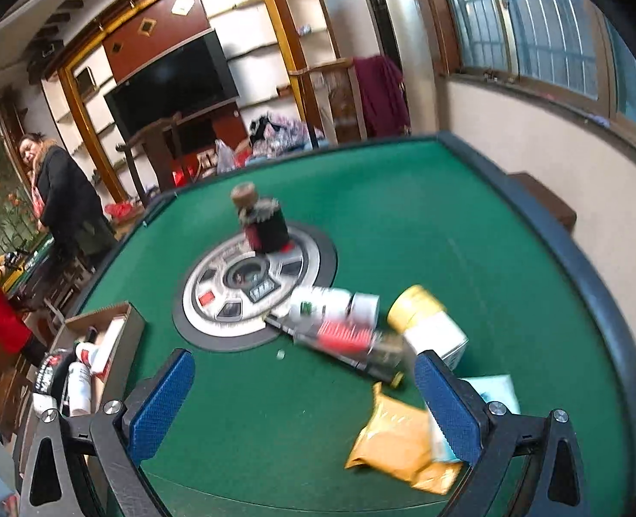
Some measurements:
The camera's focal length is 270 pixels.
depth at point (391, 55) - 1358 mm
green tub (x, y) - No green tub in view
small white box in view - True
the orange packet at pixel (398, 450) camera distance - 125 mm
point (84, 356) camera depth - 221 mm
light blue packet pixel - (493, 390)
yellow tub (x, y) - (413, 305)
